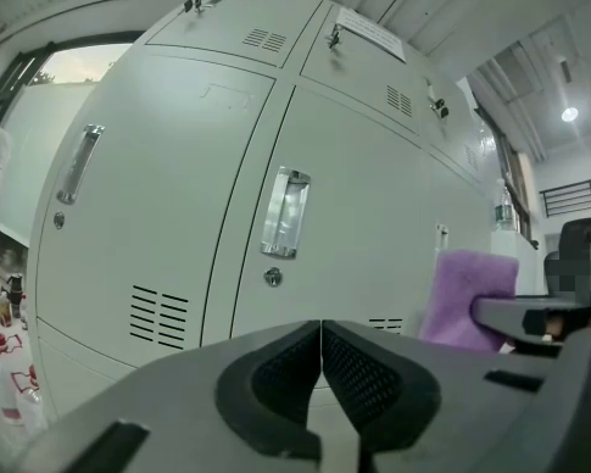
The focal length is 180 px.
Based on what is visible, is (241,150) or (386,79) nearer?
(241,150)

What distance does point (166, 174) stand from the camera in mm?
186

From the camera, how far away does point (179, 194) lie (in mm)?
189

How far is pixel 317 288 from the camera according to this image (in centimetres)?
21.8

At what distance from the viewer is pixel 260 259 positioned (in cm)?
20.5

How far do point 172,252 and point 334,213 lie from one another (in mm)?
196

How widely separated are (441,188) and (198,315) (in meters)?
0.455

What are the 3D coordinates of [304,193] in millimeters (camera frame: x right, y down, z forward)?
(10, -54, 224)

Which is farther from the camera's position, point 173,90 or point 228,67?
point 228,67

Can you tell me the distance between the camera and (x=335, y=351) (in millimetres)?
90

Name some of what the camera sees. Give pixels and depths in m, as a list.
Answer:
- purple cloth [467, 299]: 0.131 m

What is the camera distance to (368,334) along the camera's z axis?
0.085m

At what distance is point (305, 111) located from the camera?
23.4 cm

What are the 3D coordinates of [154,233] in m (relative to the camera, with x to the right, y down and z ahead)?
(-0.155, -0.002, 0.179)

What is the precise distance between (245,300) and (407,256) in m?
0.242

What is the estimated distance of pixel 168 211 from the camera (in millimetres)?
185

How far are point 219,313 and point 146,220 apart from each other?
13.0cm

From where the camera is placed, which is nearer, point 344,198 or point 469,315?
point 469,315
